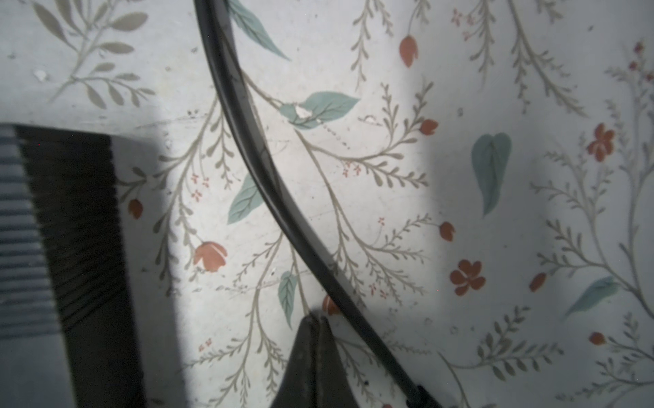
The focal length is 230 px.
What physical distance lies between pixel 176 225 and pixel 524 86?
14.8cm

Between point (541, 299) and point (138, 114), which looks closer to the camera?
point (138, 114)

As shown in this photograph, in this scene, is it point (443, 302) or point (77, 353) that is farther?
point (443, 302)

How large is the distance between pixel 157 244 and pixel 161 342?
0.123 feet

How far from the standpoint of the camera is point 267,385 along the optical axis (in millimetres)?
98

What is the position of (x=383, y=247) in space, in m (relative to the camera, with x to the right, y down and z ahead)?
(0.028, 0.019, 0.096)

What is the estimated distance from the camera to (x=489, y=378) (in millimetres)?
112

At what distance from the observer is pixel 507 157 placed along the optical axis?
98 millimetres

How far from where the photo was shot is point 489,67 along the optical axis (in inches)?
3.61

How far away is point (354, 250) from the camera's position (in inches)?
3.74

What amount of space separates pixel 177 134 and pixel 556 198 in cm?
16.0

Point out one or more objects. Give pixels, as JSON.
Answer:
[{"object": "black cable", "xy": [262, 169]}]

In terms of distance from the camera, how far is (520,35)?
0.300 ft

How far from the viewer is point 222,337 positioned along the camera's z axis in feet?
0.305

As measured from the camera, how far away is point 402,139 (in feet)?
0.300

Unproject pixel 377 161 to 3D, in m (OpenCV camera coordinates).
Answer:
(0.025, -0.014, 0.091)

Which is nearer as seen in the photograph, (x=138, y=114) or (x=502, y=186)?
(x=138, y=114)

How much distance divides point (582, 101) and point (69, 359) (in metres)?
0.202
